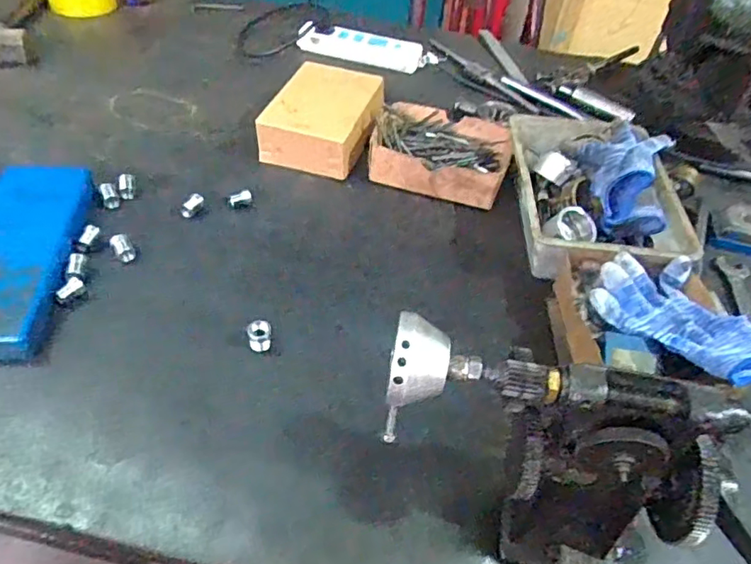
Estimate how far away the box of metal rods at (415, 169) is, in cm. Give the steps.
Endpoints: (370, 137), (506, 171)
Actual size ≈ 18.0 cm
Size in the image = √((506 - 370)² + (171 - 137)²) = 140 px
Focal length ≈ 560 px
Distance = focal length · actual size / size in the image = 560 · 18.0 / 140 = 72.0 cm
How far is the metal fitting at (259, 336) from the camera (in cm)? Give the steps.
Endpoints: (259, 319), (259, 353)
Actual size ≈ 3.1 cm
Size in the image = 353 - 319 = 34 px
Distance = focal length · actual size / size in the image = 560 · 3.1 / 34 = 51.1 cm
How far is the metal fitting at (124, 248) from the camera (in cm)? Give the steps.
Endpoints: (115, 234), (131, 263)
Actual size ≈ 3.3 cm
Size in the image = √((131 - 115)² + (263 - 234)²) = 33 px
Distance = focal length · actual size / size in the image = 560 · 3.3 / 33 = 56.0 cm
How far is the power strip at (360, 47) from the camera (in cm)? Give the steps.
Endpoints: (299, 35), (425, 61)
Actual size ≈ 21.2 cm
Size in the image = √((425 - 299)² + (61 - 35)²) = 129 px
Distance = focal length · actual size / size in the image = 560 · 21.2 / 129 = 92.0 cm
